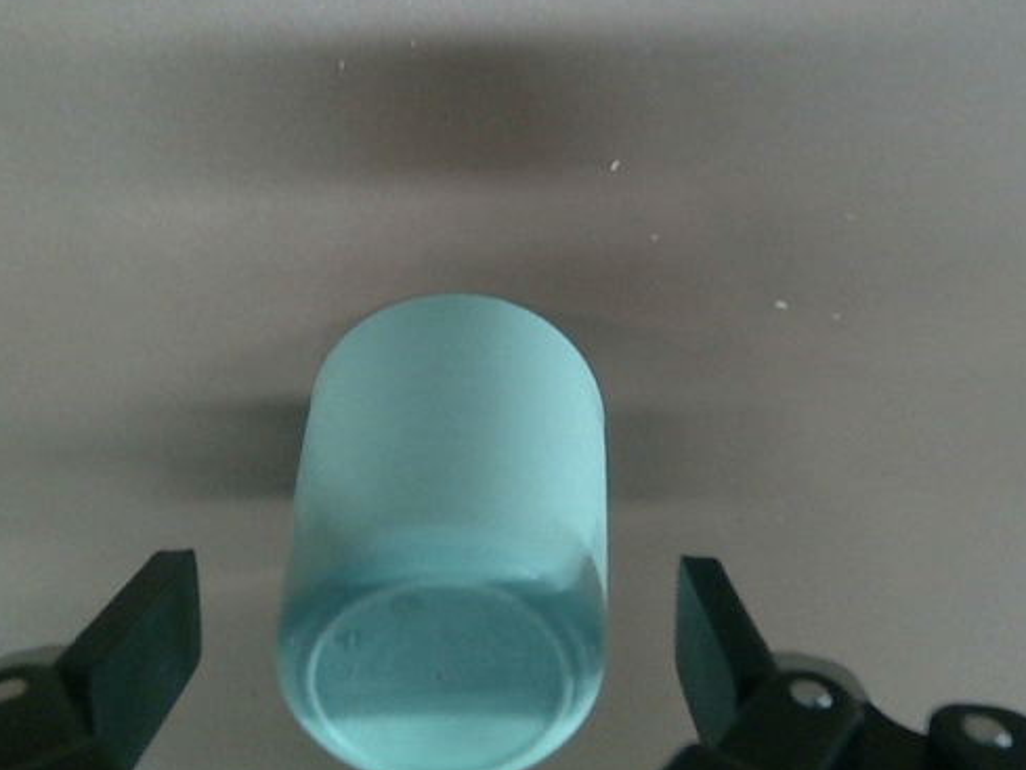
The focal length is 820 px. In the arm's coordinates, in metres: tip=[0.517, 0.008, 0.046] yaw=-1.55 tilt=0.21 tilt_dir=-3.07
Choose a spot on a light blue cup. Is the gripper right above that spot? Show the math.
Light blue cup: at (445, 603)
Spot straight below the gripper: (447, 575)
Error right in the image: about 0.001 m
Error up in the image: about 0.022 m (measured parallel to the ground, though from here the point appears below the landing spot)
Image right, in the arm's axes = (cos(yaw), sin(yaw)) = (cos(-1.55), sin(-1.55)) = (0.021, -1.000)
Image up, in the arm's axes = (-sin(yaw), cos(yaw)) = (1.000, 0.021)
Move = error right * image right + error up * image up = 0.001 * (0.021, -1.000) + 0.022 * (1.000, 0.021) = (0.022, -0.001) m
New position = tip + move = (0.517, 0.008) + (0.022, -0.001) = (0.539, 0.007) m
Distance to move = sqrt(0.022^2 + (-0.001)^2) = 0.022 m
Lined up (within 0.02 m)? 0.022 >= 0.02, so no
